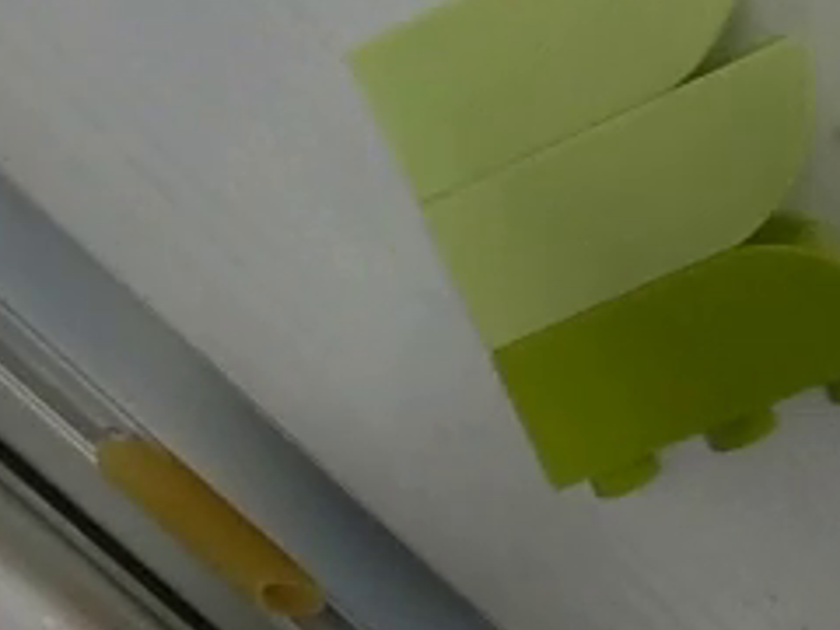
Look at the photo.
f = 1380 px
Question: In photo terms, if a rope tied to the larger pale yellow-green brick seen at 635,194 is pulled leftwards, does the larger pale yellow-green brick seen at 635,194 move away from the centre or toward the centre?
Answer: toward the centre

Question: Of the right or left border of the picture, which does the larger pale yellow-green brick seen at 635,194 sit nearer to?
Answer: right

